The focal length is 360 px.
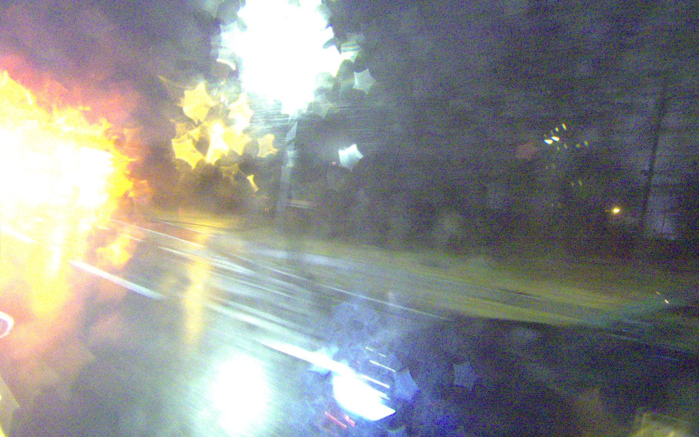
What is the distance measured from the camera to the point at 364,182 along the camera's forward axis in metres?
25.5

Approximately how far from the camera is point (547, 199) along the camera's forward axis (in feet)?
55.7

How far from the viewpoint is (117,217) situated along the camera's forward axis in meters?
19.7

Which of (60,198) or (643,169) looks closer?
(60,198)

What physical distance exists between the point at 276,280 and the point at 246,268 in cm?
132

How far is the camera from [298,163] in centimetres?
1063

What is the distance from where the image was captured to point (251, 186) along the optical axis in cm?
5046

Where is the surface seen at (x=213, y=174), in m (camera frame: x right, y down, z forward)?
(-18.83, -7.11, 49.08)

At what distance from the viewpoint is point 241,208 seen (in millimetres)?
43328

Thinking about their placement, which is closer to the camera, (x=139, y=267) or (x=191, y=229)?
(x=139, y=267)

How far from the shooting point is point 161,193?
4086 centimetres

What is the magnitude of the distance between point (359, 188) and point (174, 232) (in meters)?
11.9

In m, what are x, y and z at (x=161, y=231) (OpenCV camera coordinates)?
(-8.61, 0.11, 16.27)

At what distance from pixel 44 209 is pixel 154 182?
2635 cm

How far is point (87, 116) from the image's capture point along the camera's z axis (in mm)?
19404

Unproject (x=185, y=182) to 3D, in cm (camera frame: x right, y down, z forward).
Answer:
(-2091, -561, 4536)

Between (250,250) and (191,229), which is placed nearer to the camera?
(250,250)

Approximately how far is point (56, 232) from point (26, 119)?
40699mm

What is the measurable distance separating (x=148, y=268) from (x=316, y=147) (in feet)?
17.5

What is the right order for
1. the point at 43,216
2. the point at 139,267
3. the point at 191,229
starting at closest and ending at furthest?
the point at 139,267 < the point at 43,216 < the point at 191,229

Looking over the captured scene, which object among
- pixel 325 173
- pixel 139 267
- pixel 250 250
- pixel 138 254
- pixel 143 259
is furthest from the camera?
pixel 325 173

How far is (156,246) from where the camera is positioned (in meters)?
11.4

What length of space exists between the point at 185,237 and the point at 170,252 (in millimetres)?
4476
